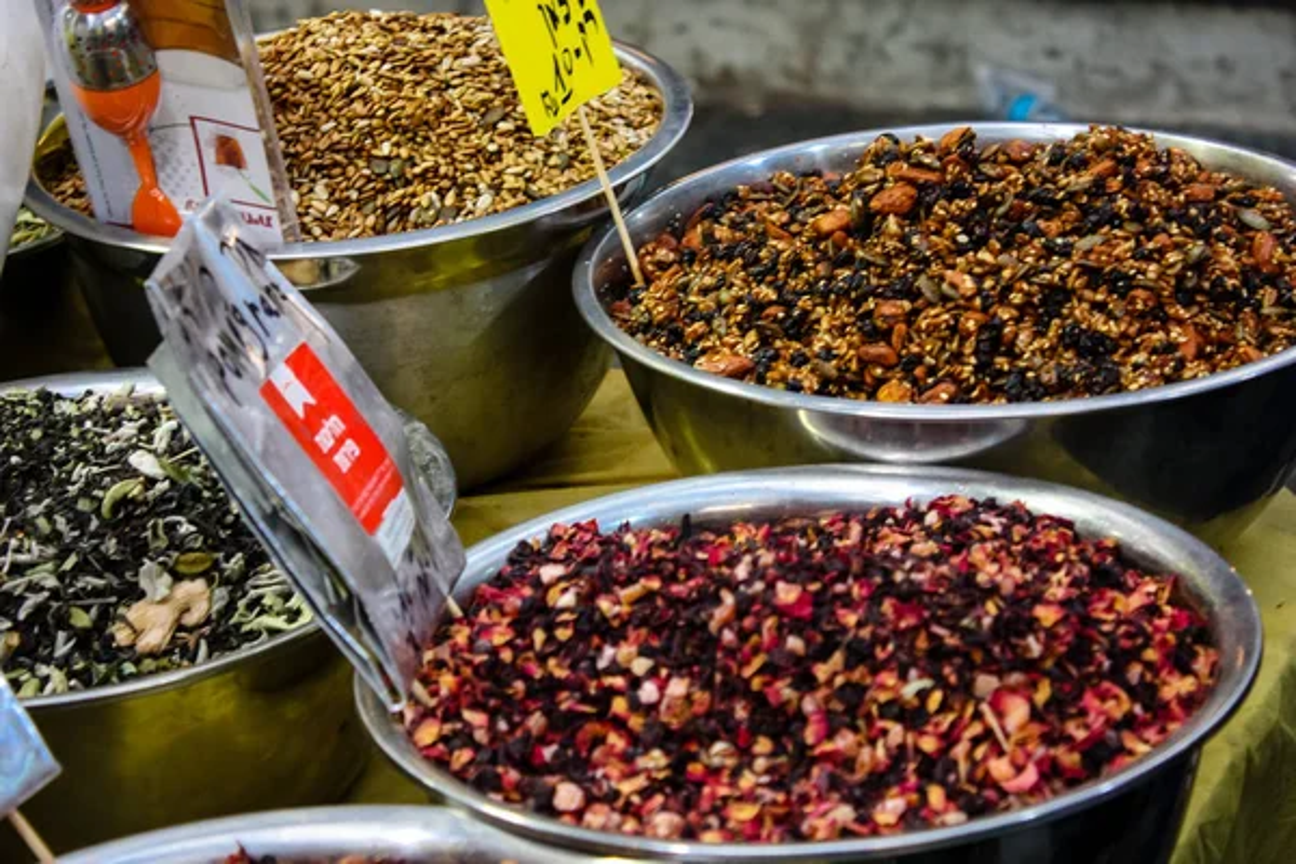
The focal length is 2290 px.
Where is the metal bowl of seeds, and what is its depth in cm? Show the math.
Position in the image: (417, 221)
Edge pixels: (29, 189), (631, 201)
Size in pixels = √((631 − 29)² + (201 − 189)²) = 602 px
Actual size ≈ 33.4 cm
Depth = focal length × actual size / size in pixels = 2290 × 33.4 / 602 = 127.1 cm
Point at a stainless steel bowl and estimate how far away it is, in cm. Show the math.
Position in the image: (428, 305)
Edge pixels: (85, 292), (571, 305)
Size in pixels = √((571 − 85)² + (305 − 292)²) = 486 px
Actual size ≈ 26.1 cm
Depth = focal length × actual size / size in pixels = 2290 × 26.1 / 486 = 123.0 cm
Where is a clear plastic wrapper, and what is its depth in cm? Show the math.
Position in the image: (305, 448)
Edge pixels: (184, 232), (417, 659)
Size in pixels = √((417 − 184)² + (659 − 232)²) = 486 px
Actual size ≈ 19.5 cm
Depth = focal length × actual size / size in pixels = 2290 × 19.5 / 486 = 91.9 cm
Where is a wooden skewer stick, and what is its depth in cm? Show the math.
Position in the image: (610, 197)
Edge pixels: (579, 109), (642, 284)
Size in pixels = √((642 − 579)² + (284 − 109)²) = 186 px
Actual size ≈ 10.0 cm
Depth = focal length × actual size / size in pixels = 2290 × 10.0 / 186 = 123.1 cm
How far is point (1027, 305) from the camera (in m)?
1.152
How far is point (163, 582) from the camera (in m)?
1.061
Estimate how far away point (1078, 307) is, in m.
1.145
